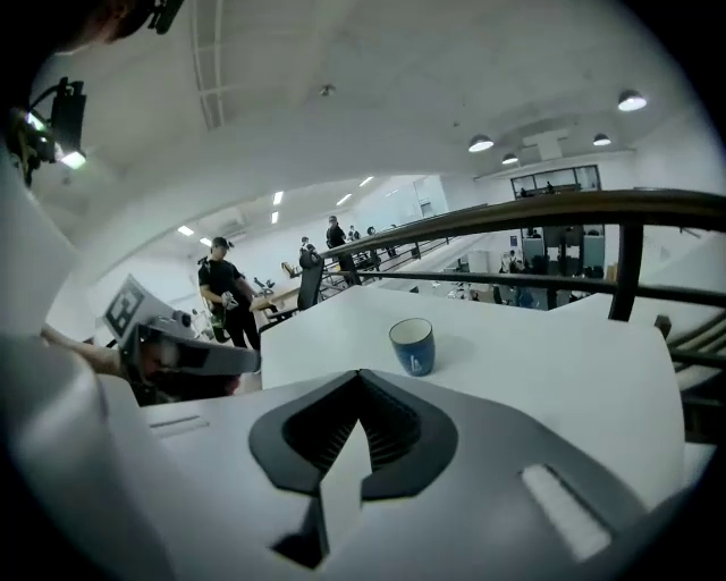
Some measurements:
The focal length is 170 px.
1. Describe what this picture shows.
A wide-angle view from a gripper shows a blue cup on a white table beside a dark railing, with people standing in a large, bright indoor space behind it.
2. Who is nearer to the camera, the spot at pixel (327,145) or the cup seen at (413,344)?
the cup seen at (413,344)
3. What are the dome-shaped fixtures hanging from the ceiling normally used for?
Lighting the room
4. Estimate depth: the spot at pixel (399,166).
around 3138 mm
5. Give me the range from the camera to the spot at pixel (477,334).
around 331 mm
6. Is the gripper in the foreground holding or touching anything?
No, it doesn't appear to be holding or touching any object.
